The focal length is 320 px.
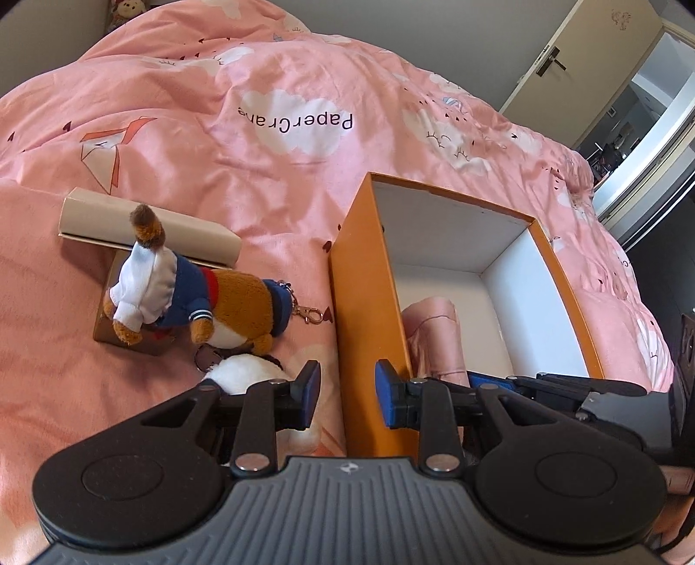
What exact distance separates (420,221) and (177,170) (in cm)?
24.5

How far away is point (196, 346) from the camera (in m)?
0.223

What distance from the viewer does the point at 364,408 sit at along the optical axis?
21.1cm

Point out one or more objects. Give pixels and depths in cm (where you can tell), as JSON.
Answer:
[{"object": "orange box", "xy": [365, 278], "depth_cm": 23.0}, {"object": "brown box", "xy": [109, 326]}, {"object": "door", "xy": [578, 57]}, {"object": "pink duvet", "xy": [282, 109], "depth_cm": 39.0}, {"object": "beige box", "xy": [195, 237], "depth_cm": 23.1}, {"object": "white plush", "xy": [243, 374], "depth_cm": 17.1}]

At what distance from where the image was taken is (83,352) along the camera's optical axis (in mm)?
153

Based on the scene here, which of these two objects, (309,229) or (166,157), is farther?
(309,229)

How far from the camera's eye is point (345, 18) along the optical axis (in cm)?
114.0

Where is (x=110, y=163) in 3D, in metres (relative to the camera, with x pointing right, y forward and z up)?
(-0.217, 0.213, 0.114)

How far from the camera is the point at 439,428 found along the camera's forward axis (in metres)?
0.072

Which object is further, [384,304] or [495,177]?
[495,177]

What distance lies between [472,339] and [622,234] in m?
1.770

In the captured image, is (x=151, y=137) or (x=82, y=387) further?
(x=151, y=137)

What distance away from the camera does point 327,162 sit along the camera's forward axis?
401 mm

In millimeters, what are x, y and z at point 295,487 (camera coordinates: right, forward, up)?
(-11, 53, -38)

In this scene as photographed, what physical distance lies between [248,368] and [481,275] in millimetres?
338

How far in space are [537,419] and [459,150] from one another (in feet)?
2.029

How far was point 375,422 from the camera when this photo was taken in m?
0.194

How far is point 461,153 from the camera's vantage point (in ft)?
1.894
